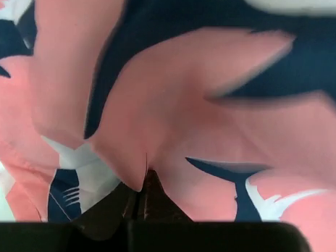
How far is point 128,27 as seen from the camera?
102 mm

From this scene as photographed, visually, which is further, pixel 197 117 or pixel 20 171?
pixel 20 171

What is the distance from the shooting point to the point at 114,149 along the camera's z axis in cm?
13.8

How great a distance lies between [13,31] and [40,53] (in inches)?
0.48

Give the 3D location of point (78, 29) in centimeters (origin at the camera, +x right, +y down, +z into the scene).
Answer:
(-3.3, -3.5, 10.3)

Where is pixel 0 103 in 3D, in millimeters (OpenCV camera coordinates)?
(-77, -10, 126)

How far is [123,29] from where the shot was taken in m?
0.103

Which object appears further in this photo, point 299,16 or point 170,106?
point 170,106

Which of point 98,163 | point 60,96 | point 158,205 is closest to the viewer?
point 158,205

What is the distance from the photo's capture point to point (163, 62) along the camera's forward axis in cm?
11.0

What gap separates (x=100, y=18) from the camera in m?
0.101

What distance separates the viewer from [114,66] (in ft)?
0.368

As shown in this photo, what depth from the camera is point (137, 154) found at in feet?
0.456

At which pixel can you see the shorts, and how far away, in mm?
(217,112), 122 mm

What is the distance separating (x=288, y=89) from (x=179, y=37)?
0.048m

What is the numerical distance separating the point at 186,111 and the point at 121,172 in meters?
0.050

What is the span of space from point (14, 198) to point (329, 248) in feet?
0.678

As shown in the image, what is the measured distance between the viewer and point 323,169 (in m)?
0.140
